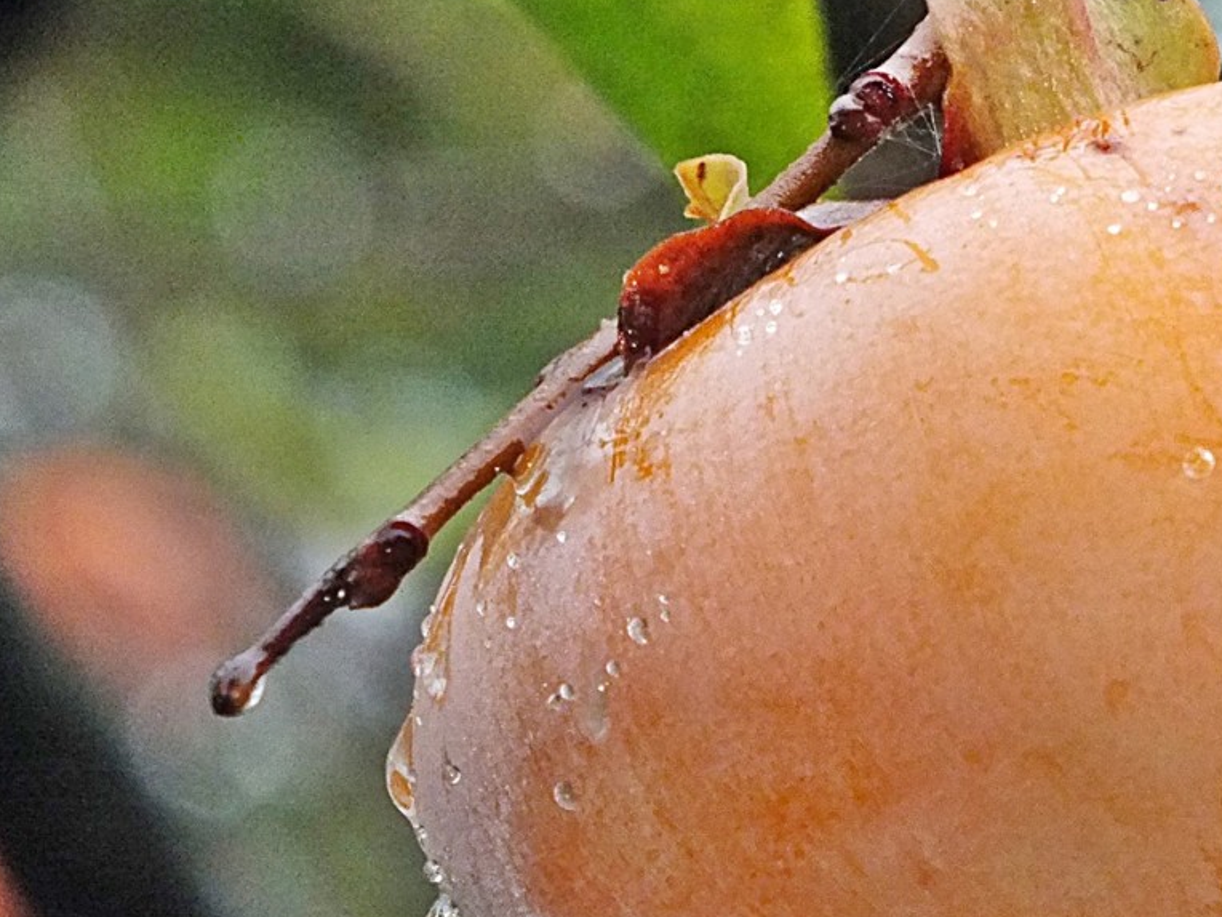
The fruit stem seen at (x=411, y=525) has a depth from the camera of 17.4 cm.
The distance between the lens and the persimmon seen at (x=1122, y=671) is 15.4 cm.
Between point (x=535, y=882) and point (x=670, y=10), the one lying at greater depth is point (x=670, y=10).
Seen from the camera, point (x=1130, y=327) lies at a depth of 15.7 cm.
